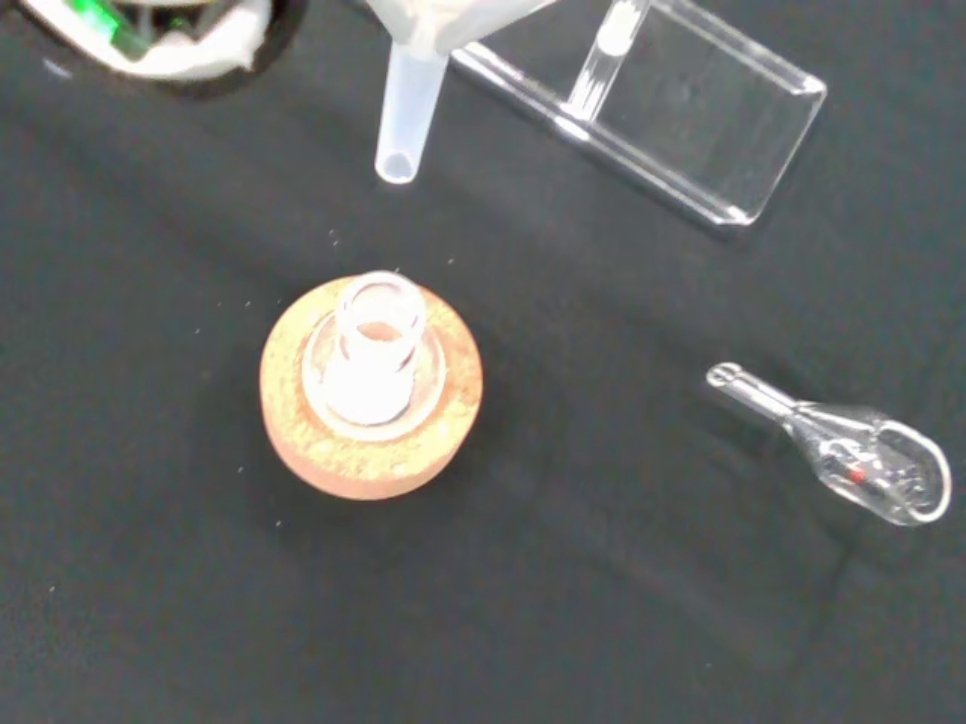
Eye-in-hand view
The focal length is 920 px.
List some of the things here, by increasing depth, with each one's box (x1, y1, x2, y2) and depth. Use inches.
round cork stand: [260, 278, 483, 501]; 12.5 in
clear glass flask: [706, 362, 951, 526]; 14.9 in
clear plastic tray: [453, 0, 827, 226]; 17.4 in

